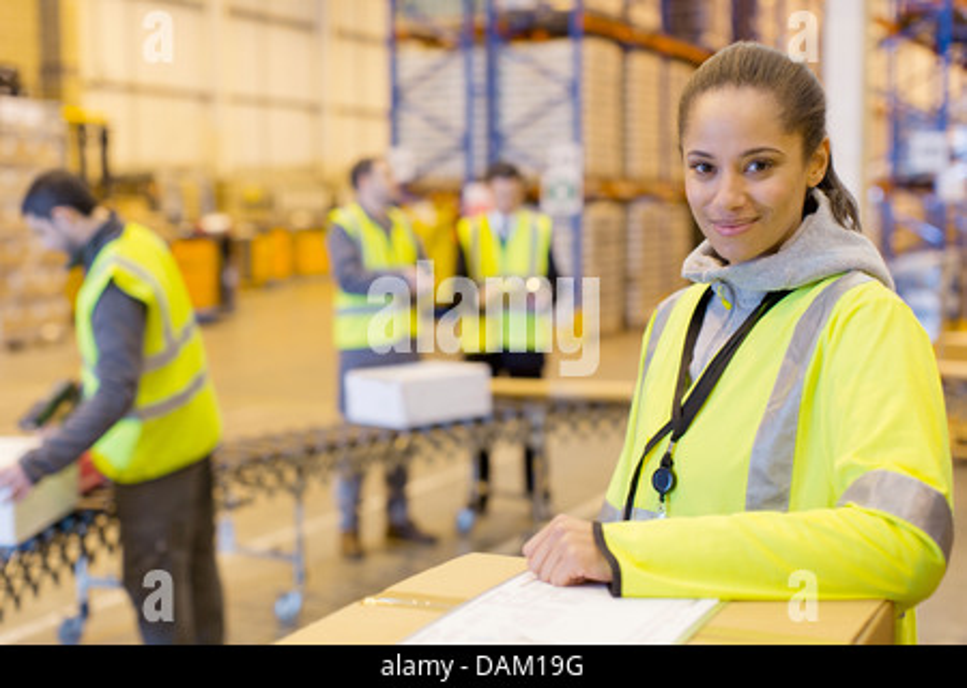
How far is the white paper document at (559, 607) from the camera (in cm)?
121.0
